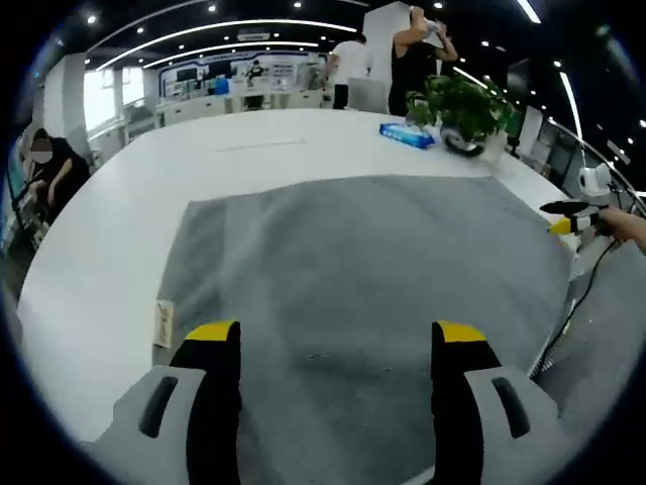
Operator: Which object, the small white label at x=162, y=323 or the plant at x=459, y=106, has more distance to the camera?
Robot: The plant.
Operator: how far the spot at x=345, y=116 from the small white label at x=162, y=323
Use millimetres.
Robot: 942 mm.
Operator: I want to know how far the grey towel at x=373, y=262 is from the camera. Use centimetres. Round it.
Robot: 20 cm.
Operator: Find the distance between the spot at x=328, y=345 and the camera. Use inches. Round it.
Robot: 5 in.
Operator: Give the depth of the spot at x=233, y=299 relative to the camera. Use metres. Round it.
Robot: 0.15 m.
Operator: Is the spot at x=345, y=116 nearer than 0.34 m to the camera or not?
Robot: No.
